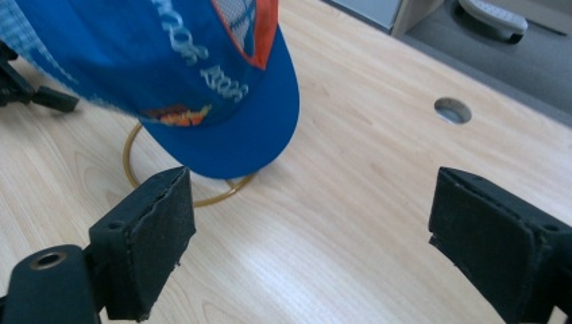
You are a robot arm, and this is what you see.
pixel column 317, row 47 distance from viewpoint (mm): 458
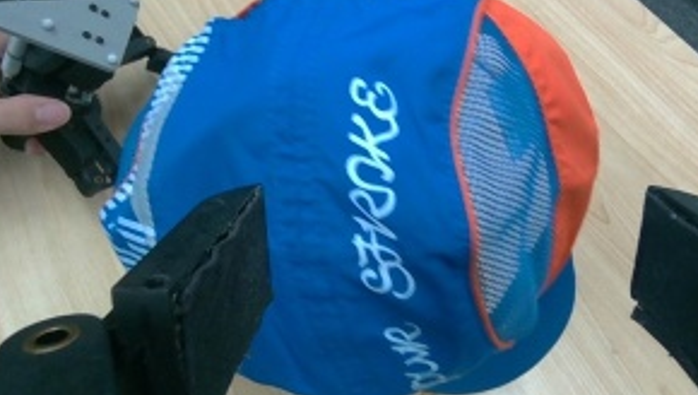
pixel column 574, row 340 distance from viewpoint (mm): 344
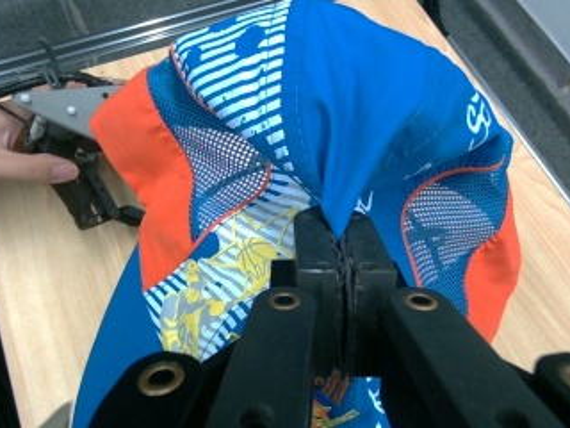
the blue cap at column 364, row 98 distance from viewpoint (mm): 98
